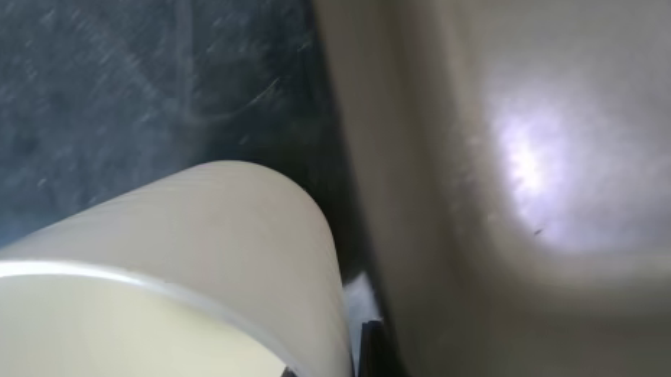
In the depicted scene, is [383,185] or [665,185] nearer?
[383,185]

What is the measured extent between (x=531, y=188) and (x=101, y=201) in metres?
0.243

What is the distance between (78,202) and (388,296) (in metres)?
0.110

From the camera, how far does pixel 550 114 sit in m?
0.279

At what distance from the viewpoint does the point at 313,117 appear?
132 mm

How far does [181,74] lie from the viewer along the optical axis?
139 millimetres

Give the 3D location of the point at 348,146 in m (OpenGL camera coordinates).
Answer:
(0.004, 0.012, -0.136)

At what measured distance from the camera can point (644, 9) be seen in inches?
9.91

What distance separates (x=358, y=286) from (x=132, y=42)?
0.100m

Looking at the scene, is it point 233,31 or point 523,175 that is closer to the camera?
point 233,31

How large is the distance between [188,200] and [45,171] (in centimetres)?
8.6

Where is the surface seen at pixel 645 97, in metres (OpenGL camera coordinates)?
(0.180, 0.053, -0.265)

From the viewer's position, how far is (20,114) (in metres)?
0.159

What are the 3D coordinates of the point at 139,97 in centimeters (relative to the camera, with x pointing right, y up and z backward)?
(-6.0, 2.8, -14.5)

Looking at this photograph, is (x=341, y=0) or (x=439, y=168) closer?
(x=341, y=0)

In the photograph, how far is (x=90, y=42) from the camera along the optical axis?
14.3 cm

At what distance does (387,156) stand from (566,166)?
16.4 centimetres

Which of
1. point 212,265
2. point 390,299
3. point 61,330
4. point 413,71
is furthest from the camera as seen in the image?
point 413,71

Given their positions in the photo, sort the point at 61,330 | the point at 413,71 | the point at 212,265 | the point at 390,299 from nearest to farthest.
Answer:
the point at 212,265 < the point at 61,330 < the point at 390,299 < the point at 413,71

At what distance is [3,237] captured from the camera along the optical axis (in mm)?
180

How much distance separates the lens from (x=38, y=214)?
0.561 feet

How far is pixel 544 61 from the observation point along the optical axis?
271mm

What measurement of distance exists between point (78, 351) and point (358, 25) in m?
0.133
